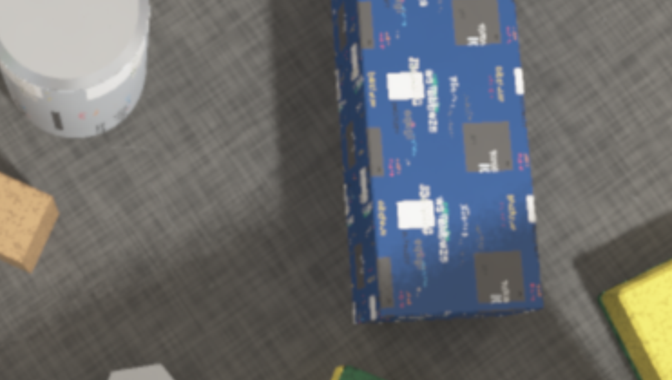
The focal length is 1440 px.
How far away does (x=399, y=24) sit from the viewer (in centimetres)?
62.9

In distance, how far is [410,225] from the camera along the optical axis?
0.618m

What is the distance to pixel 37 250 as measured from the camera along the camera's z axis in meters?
0.644

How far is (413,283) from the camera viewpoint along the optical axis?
0.615m

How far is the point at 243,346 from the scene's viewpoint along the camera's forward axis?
67.5 cm

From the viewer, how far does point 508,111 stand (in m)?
0.631
